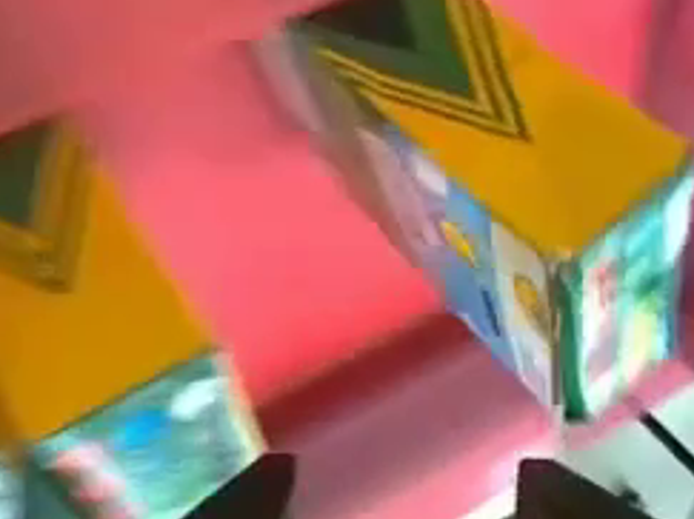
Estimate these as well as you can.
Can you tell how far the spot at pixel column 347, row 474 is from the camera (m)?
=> 0.285 meters or so.
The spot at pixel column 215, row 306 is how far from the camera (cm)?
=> It's about 25.5 centimeters away.
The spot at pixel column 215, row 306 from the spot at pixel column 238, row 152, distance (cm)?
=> About 4.9 centimeters apart.
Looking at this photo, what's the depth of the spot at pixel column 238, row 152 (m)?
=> Roughly 0.227 meters from the viewpoint.
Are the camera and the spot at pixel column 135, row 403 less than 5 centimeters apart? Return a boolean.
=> False
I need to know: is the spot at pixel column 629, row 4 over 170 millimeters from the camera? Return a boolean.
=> True
